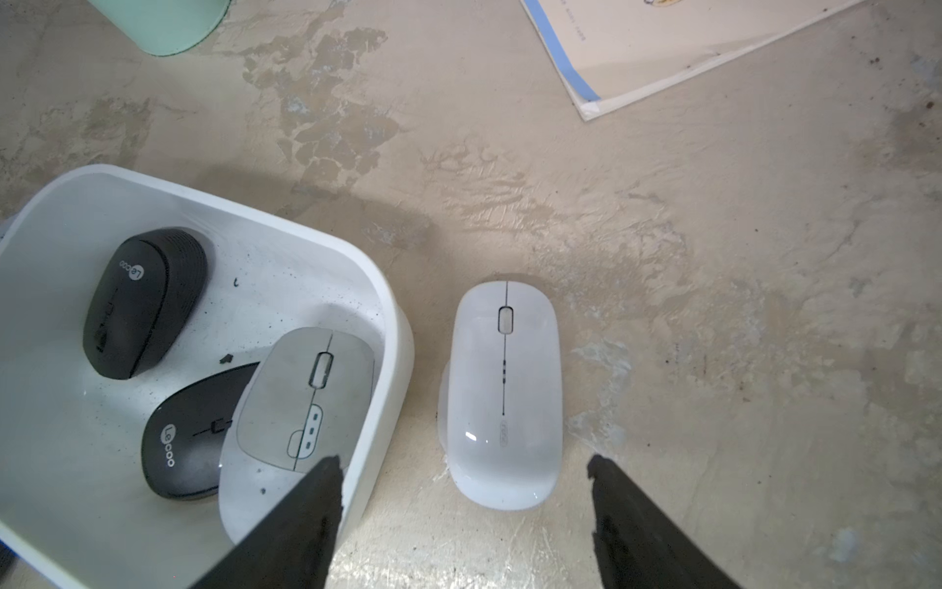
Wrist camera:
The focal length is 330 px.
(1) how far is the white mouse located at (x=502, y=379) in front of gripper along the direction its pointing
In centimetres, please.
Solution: 7
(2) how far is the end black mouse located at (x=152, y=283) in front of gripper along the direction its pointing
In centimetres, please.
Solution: 12
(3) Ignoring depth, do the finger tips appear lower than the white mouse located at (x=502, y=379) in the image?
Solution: yes
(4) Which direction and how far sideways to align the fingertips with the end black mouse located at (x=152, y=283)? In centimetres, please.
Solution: 20 to the left
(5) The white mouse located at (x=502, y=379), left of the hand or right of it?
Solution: right
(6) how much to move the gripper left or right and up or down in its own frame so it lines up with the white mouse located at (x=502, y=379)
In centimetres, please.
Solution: 2 to the right; 2 down
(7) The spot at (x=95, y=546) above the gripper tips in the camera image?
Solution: no
